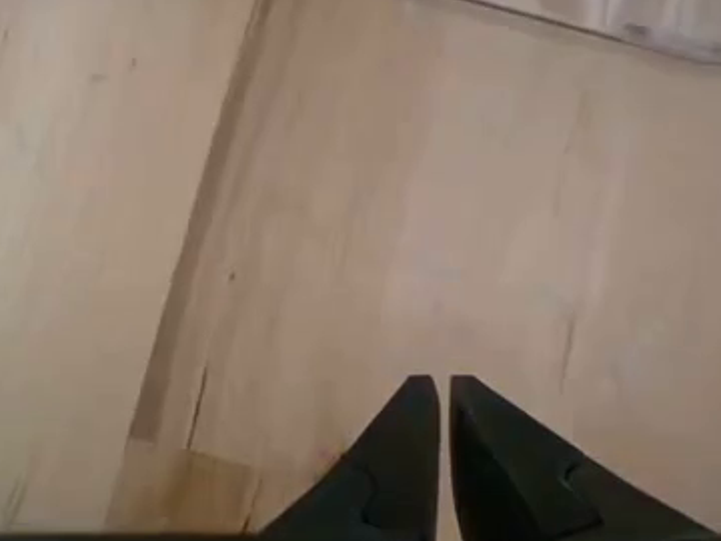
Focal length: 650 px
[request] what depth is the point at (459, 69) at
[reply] about 16.7 cm
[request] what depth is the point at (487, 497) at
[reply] about 7.9 cm
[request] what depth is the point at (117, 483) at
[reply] about 14.9 cm
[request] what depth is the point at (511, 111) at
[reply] about 16.6 cm
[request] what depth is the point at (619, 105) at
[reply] about 16.6 cm
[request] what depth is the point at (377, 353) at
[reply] about 15.5 cm
